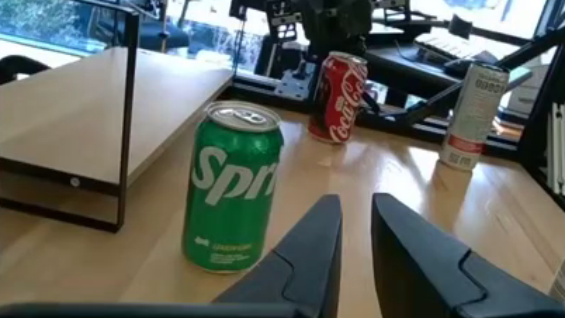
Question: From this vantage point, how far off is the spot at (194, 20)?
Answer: It's about 3041 mm away.

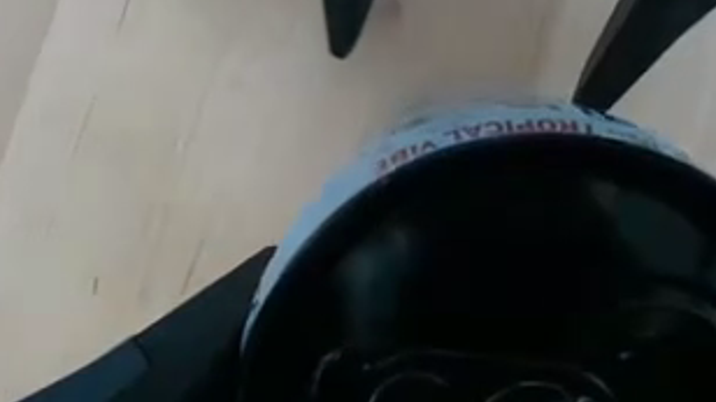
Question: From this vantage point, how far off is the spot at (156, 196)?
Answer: It's about 217 mm away.

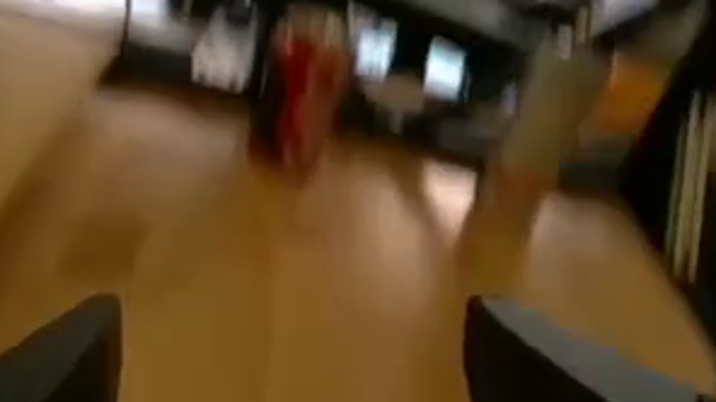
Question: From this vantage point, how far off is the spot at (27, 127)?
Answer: It's about 516 mm away.

